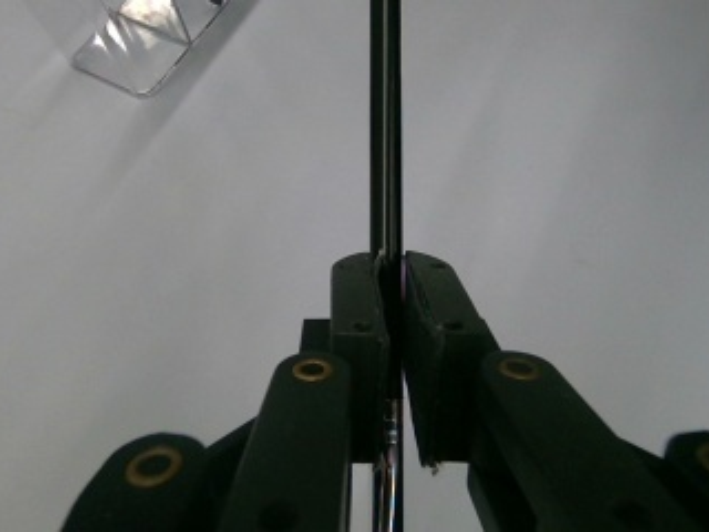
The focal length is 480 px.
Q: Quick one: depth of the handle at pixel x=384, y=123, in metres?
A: About 0.09m.
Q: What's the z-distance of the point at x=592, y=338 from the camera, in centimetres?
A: Roughly 21cm.
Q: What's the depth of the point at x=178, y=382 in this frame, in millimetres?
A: 202mm, roughly.
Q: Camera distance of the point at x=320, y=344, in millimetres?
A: Roughly 85mm.
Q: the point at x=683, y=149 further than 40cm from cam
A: No.
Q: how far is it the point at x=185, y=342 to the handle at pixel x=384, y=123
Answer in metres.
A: 0.15m
